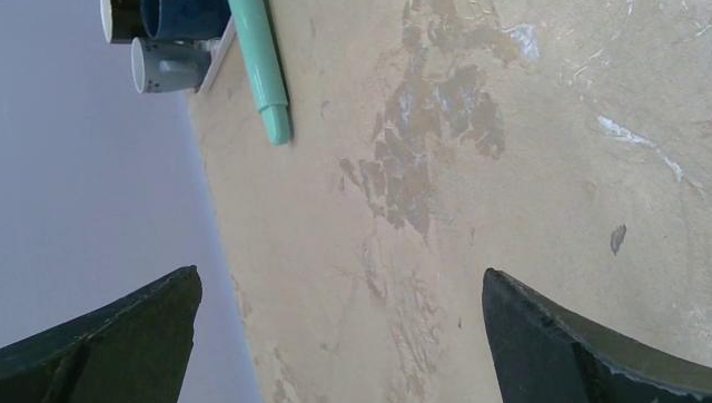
Input: How far away does the spot at column 562, row 242 sit from the point where this was shot? Roughly is fine. Answer in a sentence.
Output: From where the picture was taken, the spot at column 562, row 242 is about 24 cm away.
Input: What distance separates the spot at column 157, row 111 from the camera? Roughly is fine. Answer in a sentence.
Output: In this image, the depth of the spot at column 157, row 111 is roughly 79 cm.
Input: Tell me if the spot at column 174, row 390 is nearer to the camera than 30 cm. Yes or no?
Output: yes
